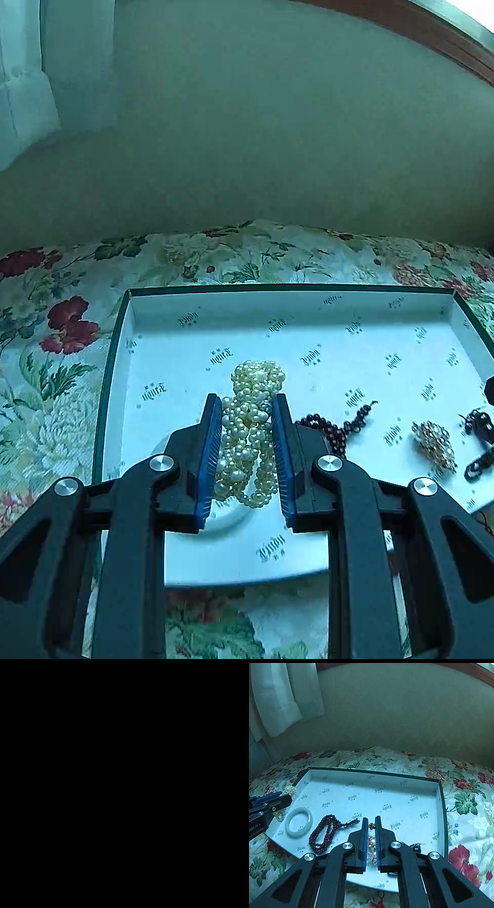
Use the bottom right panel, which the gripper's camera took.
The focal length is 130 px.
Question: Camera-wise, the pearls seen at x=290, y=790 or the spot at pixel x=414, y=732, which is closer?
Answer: It looks like the pearls seen at x=290, y=790 is nearer.

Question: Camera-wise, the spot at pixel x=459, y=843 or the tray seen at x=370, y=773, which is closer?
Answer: It looks like the spot at pixel x=459, y=843 is nearer.

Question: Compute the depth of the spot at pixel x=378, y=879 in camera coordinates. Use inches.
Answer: 6 in, roughly.

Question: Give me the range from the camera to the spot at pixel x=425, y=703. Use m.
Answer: I'd estimate 0.33 m.

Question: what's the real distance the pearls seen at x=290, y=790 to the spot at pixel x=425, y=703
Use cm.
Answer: About 46 cm, straight-line.

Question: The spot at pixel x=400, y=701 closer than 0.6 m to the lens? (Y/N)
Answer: Y

